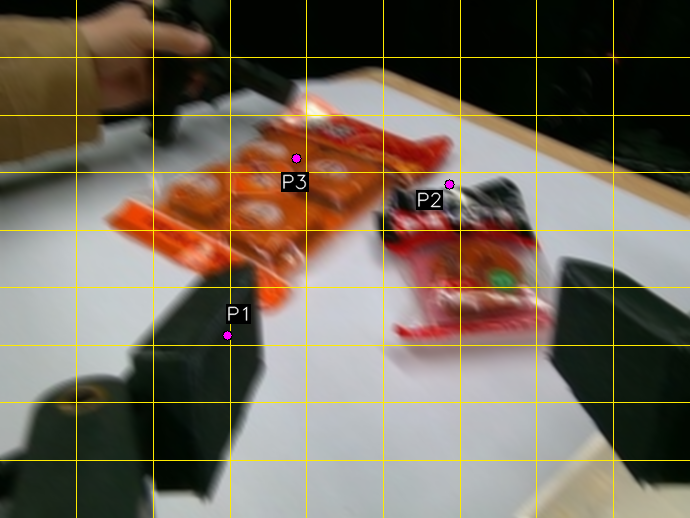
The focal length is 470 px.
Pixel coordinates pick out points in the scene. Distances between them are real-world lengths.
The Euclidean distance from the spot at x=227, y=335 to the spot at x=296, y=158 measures 35.1 cm.
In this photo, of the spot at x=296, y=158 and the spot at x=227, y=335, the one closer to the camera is the spot at x=227, y=335.
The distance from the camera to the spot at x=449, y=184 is 41.5 cm.
